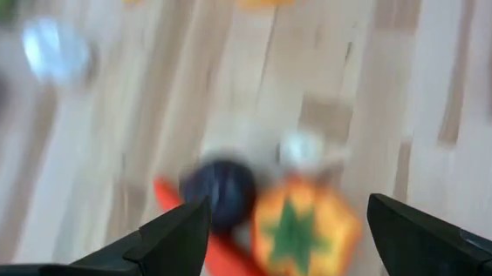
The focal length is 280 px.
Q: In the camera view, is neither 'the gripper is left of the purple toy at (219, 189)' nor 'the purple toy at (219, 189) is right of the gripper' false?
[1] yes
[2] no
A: 2
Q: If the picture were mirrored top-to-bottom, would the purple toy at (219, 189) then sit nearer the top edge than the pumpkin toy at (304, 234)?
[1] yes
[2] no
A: 2
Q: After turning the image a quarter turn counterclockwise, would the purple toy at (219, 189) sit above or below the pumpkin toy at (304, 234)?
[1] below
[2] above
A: 1
